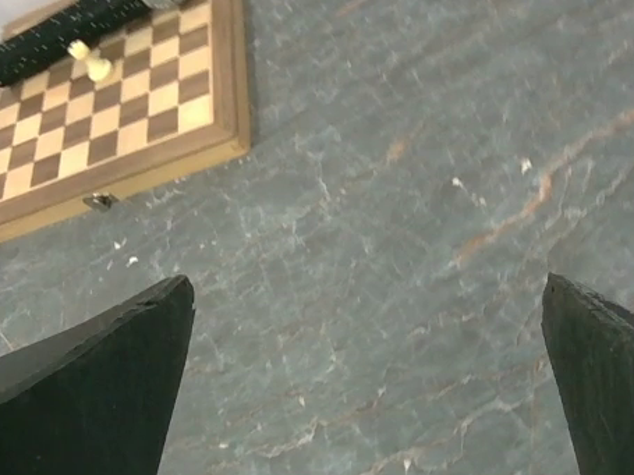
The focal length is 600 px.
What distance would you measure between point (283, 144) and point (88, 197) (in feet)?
0.578

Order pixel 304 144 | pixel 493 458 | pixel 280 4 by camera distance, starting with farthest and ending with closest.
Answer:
pixel 280 4
pixel 304 144
pixel 493 458

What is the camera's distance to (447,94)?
17.59 inches

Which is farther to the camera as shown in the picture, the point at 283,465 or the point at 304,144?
the point at 304,144

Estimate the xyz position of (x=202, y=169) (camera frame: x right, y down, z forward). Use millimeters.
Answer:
(-94, -58, 515)

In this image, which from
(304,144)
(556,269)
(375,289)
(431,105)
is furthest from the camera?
(304,144)

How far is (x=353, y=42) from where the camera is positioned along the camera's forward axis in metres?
0.512

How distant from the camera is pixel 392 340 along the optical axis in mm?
381

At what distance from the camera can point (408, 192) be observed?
0.424 meters

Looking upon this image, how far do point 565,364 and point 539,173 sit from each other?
0.934 feet

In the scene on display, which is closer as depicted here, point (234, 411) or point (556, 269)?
point (556, 269)

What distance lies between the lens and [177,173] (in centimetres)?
51.8

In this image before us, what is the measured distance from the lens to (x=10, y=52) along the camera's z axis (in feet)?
2.023

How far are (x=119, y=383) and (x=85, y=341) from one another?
1.2 centimetres

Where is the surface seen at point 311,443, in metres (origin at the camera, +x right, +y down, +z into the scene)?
(-0.002, 0.126, 0.374)

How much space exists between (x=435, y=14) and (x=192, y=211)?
0.258m

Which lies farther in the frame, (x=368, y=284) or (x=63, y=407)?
(x=368, y=284)

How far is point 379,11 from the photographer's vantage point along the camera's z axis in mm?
515

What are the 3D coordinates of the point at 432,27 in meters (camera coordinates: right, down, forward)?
(0.096, -0.173, 0.483)

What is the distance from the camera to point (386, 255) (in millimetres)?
409

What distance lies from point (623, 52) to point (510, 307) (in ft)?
0.669

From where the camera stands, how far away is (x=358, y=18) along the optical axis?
20.56 inches

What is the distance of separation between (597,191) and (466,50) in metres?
0.161
